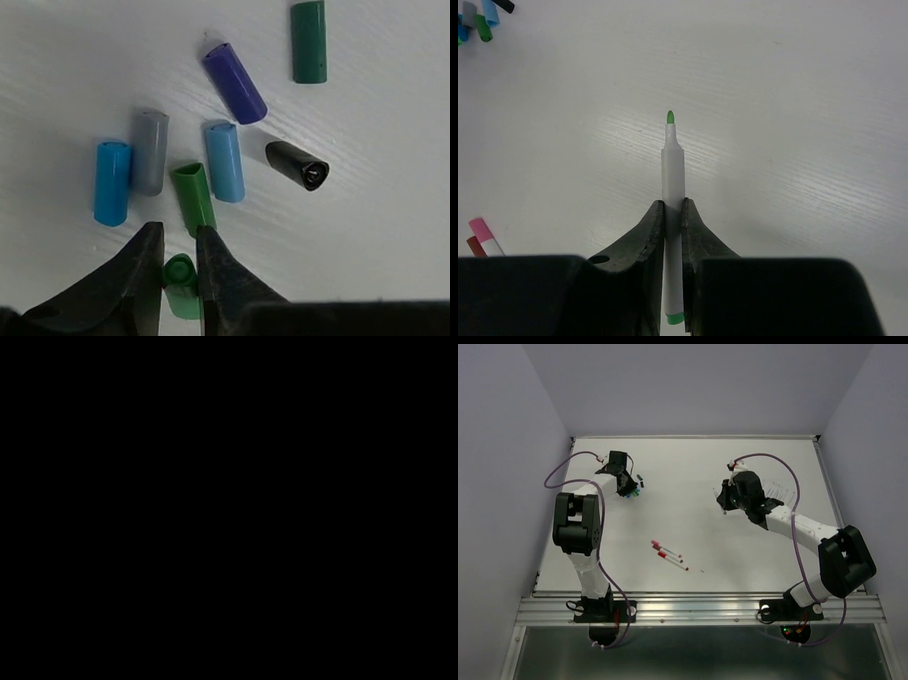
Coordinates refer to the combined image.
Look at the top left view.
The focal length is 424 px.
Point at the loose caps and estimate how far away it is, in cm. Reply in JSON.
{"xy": [224, 160], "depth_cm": 16.5}
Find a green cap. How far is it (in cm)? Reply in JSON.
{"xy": [180, 290], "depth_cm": 14.0}
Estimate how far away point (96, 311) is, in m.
0.080
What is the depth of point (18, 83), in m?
0.142
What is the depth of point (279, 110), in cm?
17.2
